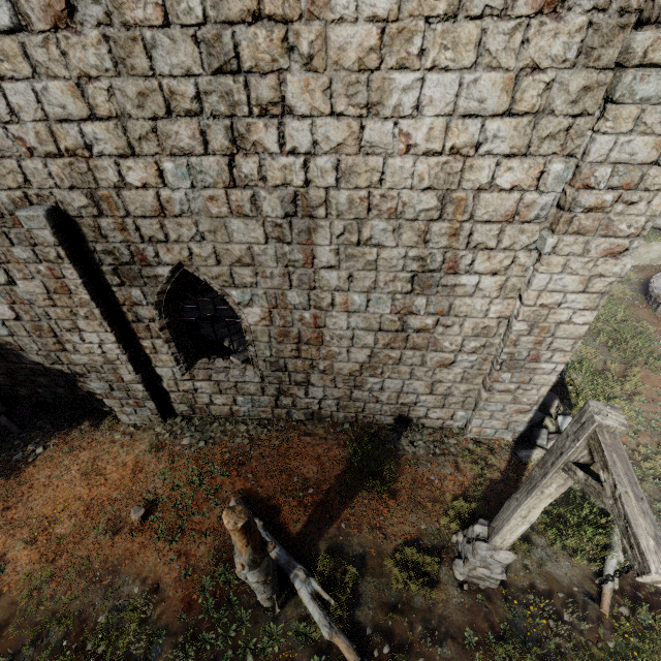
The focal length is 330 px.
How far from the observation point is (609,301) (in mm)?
11719

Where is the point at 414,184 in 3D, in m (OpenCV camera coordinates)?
(1.27, -2.20, 4.98)

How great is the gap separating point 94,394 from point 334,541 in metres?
7.45

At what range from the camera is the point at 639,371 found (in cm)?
983

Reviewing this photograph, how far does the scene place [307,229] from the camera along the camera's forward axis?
5.60 meters

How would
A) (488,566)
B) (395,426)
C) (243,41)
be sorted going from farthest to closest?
(395,426), (488,566), (243,41)

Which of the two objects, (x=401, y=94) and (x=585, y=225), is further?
(x=585, y=225)

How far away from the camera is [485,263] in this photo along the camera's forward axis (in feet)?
18.7

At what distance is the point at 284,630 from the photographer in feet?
19.1

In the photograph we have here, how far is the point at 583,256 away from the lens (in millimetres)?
5172

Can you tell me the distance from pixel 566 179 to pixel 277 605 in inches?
328

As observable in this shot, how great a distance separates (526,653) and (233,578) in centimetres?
523

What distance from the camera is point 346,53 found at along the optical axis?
405cm

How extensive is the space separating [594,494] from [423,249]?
13.0ft

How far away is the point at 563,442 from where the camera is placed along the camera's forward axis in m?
3.78

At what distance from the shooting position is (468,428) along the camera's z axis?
8.30 meters

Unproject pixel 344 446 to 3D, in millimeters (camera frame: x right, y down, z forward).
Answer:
(357, 2972, 8453)

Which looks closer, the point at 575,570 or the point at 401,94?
the point at 401,94

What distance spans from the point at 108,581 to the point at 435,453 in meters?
7.38

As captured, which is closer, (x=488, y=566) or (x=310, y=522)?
(x=488, y=566)

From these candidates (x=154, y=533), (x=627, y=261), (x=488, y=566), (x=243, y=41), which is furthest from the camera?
(x=154, y=533)

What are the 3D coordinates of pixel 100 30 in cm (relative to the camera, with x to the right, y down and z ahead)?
(-283, -370, 407)

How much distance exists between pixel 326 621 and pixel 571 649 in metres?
4.02
